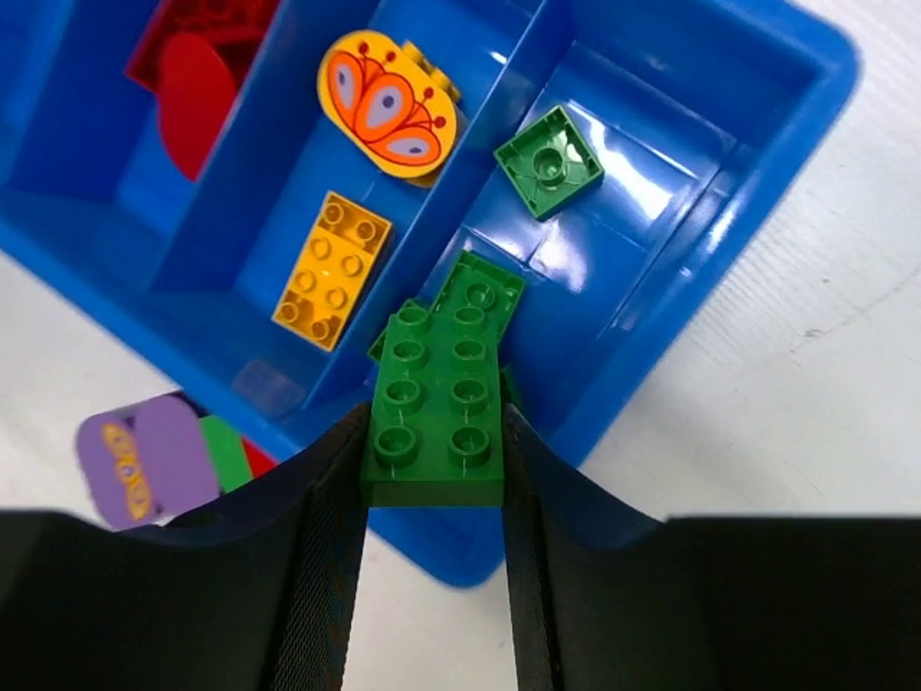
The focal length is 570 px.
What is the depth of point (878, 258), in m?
0.222
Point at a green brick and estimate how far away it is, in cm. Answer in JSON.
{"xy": [549, 161], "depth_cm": 22.4}
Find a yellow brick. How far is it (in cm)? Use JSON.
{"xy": [347, 238], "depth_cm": 24.5}
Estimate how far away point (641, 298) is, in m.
0.205
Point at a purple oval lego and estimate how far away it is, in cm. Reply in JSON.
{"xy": [167, 431], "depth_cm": 27.0}
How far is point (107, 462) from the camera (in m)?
0.281
